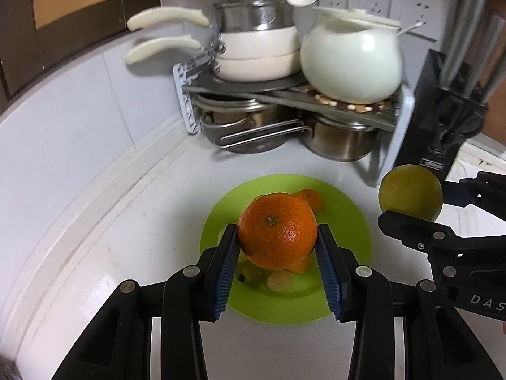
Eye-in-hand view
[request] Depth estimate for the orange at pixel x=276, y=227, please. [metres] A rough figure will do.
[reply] roughly 0.10 m
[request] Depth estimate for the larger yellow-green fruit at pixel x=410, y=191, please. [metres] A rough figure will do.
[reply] roughly 0.12 m
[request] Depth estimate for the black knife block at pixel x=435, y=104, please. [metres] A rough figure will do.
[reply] roughly 0.22 m
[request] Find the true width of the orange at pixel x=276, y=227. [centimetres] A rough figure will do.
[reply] roughly 4 cm
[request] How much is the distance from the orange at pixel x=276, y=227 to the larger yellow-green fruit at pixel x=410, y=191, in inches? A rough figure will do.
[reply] roughly 4 in
